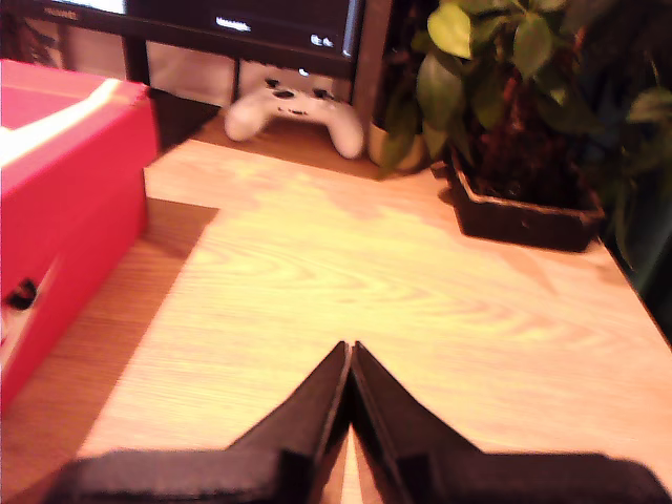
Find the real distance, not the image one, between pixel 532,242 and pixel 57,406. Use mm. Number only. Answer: 387
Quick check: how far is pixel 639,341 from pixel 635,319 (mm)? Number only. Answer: 27
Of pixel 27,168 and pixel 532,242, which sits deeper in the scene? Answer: pixel 532,242
